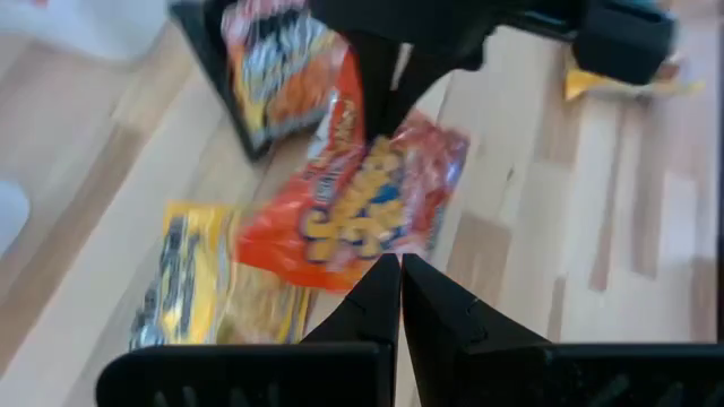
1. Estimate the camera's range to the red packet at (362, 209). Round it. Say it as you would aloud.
twenty-one centimetres
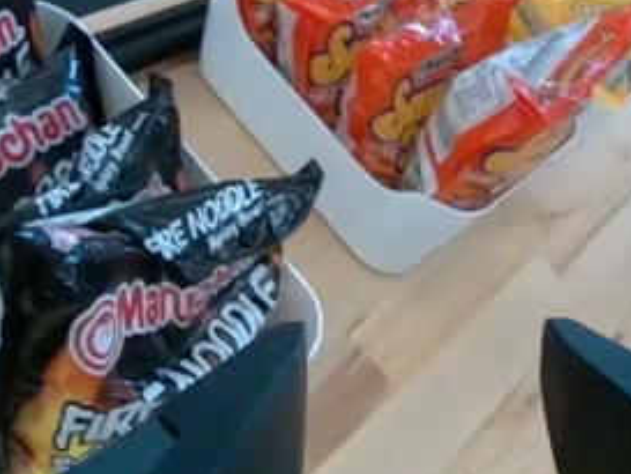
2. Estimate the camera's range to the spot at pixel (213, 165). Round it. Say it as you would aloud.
forty-two centimetres
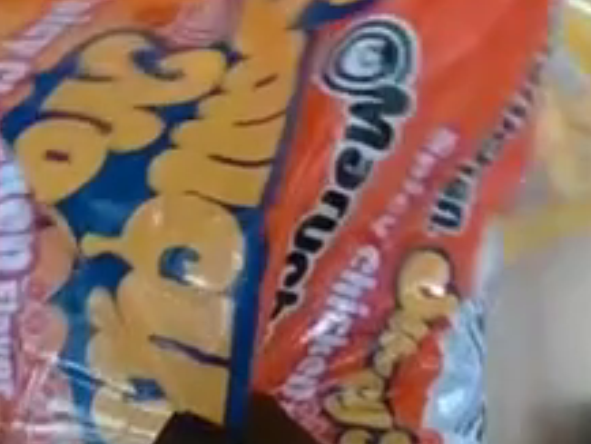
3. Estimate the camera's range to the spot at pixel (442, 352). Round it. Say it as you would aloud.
twelve centimetres
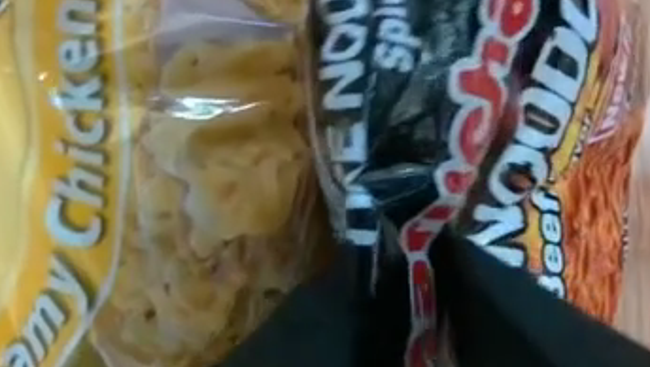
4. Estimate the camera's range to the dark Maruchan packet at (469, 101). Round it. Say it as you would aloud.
nine centimetres
